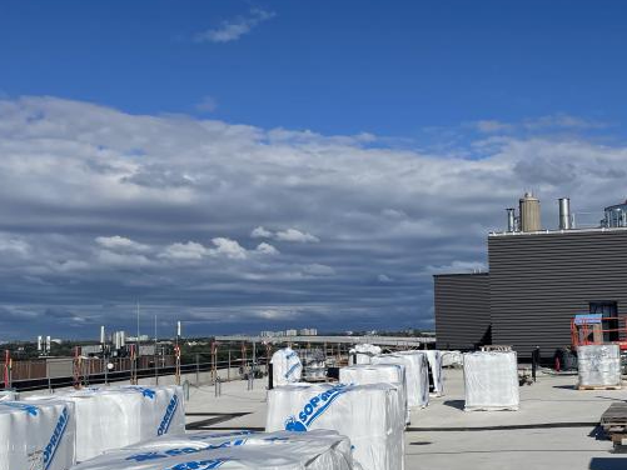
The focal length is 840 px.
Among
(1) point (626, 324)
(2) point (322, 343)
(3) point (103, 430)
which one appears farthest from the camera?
(2) point (322, 343)

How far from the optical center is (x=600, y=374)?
1229 inches

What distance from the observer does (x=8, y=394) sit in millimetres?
13536

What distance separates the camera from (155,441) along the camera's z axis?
6.51m

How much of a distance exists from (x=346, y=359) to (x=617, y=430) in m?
32.7

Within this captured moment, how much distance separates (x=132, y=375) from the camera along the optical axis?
3434 centimetres

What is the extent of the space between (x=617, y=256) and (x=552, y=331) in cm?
568

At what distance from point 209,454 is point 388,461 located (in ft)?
19.2

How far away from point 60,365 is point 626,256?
1184 inches

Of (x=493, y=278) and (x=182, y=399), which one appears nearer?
(x=182, y=399)

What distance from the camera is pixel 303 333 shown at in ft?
262

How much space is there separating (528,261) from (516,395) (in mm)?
24152

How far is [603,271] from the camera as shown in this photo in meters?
46.3

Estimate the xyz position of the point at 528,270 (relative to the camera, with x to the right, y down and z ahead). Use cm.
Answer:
(1251, 208, 4762)

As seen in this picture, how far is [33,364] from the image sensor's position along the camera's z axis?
36.6 metres

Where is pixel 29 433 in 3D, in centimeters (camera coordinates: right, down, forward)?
(-302, 214, 938)

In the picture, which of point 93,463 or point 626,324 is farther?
point 626,324

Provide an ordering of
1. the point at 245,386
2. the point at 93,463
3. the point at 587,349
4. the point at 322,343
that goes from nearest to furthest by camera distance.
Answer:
1. the point at 93,463
2. the point at 587,349
3. the point at 245,386
4. the point at 322,343

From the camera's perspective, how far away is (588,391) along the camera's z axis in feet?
98.8

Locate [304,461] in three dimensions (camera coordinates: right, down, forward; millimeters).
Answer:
(-52, 1456, 5362)

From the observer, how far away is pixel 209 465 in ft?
17.5

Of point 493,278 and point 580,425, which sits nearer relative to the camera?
point 580,425

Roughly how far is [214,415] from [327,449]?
2086cm
